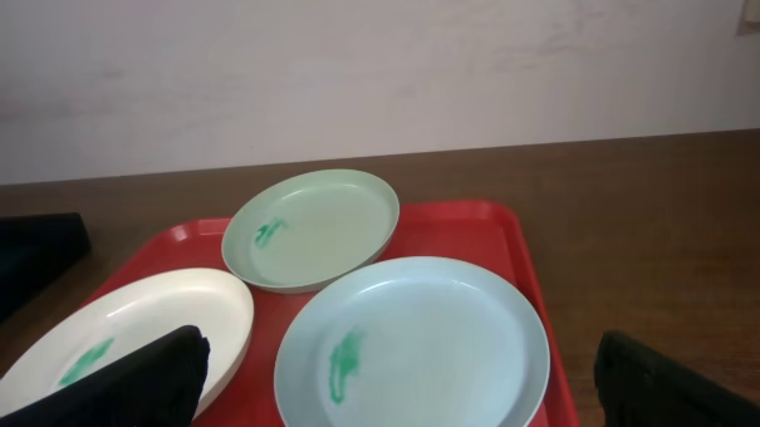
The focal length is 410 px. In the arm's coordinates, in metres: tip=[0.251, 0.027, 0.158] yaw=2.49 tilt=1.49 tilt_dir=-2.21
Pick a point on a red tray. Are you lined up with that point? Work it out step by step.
Red tray: pixel (509, 227)
Going straight down, the gripper lands: below the image
Offset right in the image ≈ 0.086 m
Offset up in the image ≈ 0.271 m
Image right, in the arm's axes = (cos(yaw), sin(yaw)) = (cos(2.49), sin(2.49)) = (-0.795, 0.606)
Image up, in the arm's axes = (-sin(yaw), cos(yaw)) = (-0.606, -0.795)
Move = offset right × image right + offset up × image up = 0.086 × (-0.795, 0.606) + 0.271 × (-0.606, -0.795) = (-0.233, -0.163) m
Target = tip + move = (0.251, 0.027) + (-0.233, -0.163) = (0.018, -0.136) m
Distance to move = √((-0.233)² + (-0.163)²) = 0.284 m
Lined up (within 0.02 m)? 0.284 ≥ 0.02, so no
